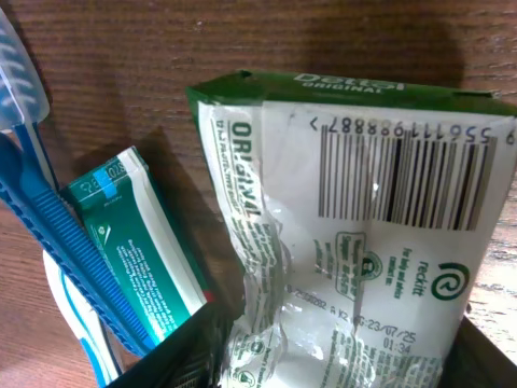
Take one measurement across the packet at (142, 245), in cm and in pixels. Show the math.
Real size ≈ 2.3 cm
Edge pixels: (109, 266), (173, 226)
Size in the image = √((173 - 109)² + (266 - 226)²) = 75 px
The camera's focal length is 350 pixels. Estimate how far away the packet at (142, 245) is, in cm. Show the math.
Depth = focal length · real size / size in the image = 350 · 2.3 / 75 = 10.7 cm
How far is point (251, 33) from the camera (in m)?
0.09
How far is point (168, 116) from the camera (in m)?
0.10
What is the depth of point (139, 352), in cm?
10.8
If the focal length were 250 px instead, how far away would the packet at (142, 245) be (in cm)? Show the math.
Depth = focal length · real size / size in the image = 250 · 2.3 / 75 = 7.7 cm
